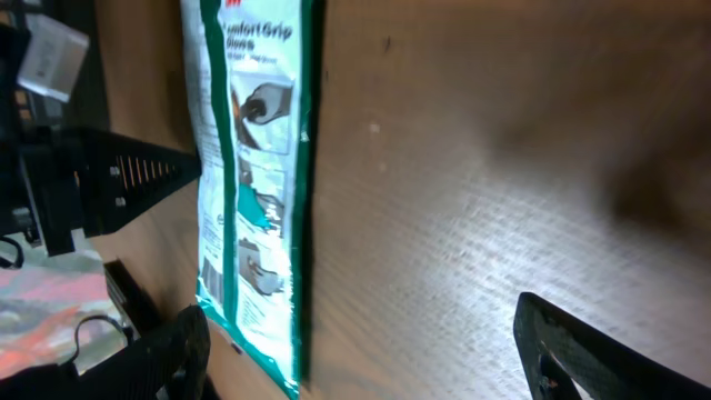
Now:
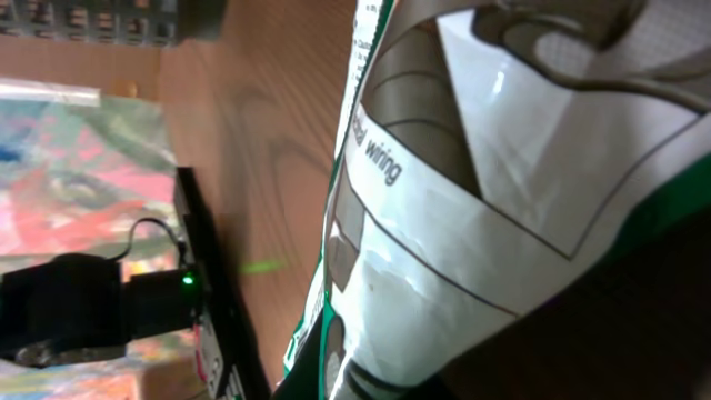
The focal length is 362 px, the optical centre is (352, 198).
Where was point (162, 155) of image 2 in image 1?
[87, 255]
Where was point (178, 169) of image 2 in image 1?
[105, 265]
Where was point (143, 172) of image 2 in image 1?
[70, 278]
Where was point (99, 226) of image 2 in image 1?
[34, 346]
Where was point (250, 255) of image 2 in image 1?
hidden
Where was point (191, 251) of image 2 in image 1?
[136, 331]
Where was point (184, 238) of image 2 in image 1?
[128, 323]
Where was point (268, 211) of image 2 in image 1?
[189, 277]
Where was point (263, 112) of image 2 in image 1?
[163, 204]
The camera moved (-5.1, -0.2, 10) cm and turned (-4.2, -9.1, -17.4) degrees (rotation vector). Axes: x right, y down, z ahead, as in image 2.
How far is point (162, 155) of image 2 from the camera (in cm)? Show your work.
In image 1: (87, 255)
Lens distortion: small
Without the rotation = (87, 255) rotated by (4.2, 9.1, 17.4) degrees = (166, 159)
Shift in x = 166 − 162 = 4 px, too small to triangulate
Depth ≈ 88.2 cm
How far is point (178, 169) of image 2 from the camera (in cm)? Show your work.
In image 1: (105, 265)
Lens distortion: small
Without the rotation = (105, 265) rotated by (4.2, 9.1, 17.4) degrees = (178, 172)
Shift in y = 172 − 169 = 3 px, too small to triangulate
Depth ≈ 51.9 cm
